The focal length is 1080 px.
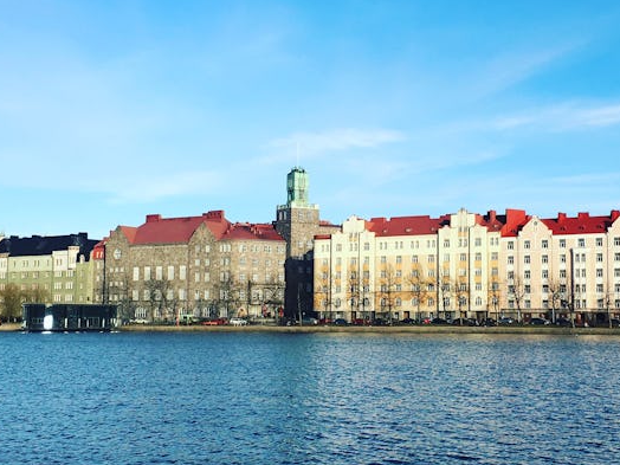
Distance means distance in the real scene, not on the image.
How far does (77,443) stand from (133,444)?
7.11ft

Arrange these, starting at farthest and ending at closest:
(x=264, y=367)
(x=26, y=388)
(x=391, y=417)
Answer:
(x=264, y=367) → (x=26, y=388) → (x=391, y=417)

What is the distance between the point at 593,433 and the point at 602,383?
66.1 feet

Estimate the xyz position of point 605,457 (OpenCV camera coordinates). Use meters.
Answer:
(10.34, 7.89, 37.33)

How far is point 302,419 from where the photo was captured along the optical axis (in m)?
48.1

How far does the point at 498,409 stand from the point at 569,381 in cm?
1468

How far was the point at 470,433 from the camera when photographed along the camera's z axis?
42.9 metres

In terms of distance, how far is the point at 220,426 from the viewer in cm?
4598

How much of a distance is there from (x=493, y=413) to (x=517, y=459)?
1205cm

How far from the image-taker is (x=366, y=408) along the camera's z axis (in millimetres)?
51408

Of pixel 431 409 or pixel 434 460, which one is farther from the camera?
pixel 431 409

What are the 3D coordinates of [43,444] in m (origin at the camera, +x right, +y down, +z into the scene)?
(-10.03, 8.00, 41.58)

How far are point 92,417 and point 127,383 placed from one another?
54.0 ft

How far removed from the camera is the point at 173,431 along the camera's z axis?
44821 mm

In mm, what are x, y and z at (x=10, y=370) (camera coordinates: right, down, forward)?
(-21094, 9774, 77901)

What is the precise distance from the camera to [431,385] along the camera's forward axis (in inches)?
2460

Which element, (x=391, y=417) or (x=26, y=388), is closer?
(x=391, y=417)

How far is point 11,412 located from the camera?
5152 centimetres

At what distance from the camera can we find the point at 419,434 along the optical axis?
4272 centimetres

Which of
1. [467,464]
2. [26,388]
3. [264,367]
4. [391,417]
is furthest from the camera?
[264,367]

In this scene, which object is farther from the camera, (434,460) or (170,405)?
(170,405)

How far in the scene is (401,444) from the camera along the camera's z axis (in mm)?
40644

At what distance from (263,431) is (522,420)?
11.3 metres
